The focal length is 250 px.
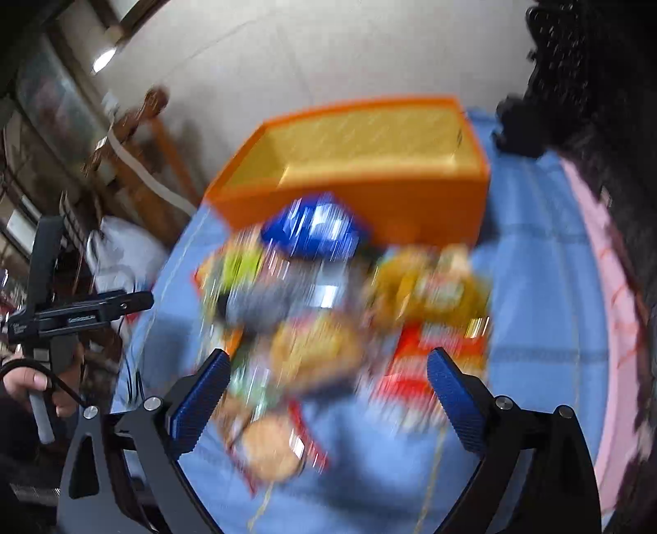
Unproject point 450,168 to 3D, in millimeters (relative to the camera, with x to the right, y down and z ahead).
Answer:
(201, -184, 354)

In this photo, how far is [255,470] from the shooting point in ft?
0.66

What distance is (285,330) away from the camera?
20.1cm

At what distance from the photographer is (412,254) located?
0.26 m

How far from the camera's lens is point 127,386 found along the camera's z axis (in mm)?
318

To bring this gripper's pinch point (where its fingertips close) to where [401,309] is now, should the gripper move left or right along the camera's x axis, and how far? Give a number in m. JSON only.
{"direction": "right", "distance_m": 0.060}

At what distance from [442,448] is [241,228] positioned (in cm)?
36.3

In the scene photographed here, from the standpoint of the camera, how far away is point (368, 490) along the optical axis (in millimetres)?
174

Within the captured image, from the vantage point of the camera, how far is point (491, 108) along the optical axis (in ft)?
1.10

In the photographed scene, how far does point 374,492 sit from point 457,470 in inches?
3.14

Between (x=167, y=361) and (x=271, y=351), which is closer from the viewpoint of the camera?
(x=271, y=351)

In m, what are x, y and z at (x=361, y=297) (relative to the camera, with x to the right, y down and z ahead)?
(0.025, 0.013, 0.192)

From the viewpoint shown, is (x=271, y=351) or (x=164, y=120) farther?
(x=164, y=120)

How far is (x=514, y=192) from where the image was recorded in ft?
0.96

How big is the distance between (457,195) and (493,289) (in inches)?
4.51

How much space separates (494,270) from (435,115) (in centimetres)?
25.5

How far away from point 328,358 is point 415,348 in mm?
73

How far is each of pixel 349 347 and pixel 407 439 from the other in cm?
11.4

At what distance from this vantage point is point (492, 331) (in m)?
0.22

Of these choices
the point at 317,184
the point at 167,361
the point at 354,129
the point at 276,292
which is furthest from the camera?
the point at 354,129

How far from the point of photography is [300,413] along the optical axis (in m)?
0.23

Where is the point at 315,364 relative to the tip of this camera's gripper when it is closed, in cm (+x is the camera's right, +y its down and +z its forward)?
(-1.1, 2.6, 5.1)

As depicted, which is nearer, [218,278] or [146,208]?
[218,278]

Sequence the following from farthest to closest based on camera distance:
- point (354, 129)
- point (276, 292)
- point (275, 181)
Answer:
point (275, 181), point (354, 129), point (276, 292)

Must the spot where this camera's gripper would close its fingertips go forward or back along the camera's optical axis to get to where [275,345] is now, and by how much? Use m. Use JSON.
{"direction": "forward", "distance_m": 0.076}

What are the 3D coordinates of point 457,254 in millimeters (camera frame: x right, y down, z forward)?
(140, -28, 250)

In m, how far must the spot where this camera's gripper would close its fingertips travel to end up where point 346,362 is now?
0.06
